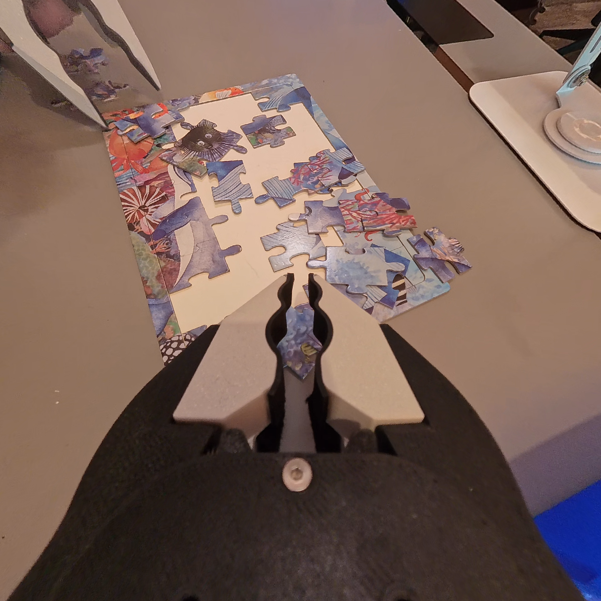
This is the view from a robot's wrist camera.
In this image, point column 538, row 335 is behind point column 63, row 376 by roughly 2.8 centimeters.
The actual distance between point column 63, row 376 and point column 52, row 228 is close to 12.3 centimeters.
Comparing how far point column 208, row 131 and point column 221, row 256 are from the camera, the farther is point column 208, row 131.
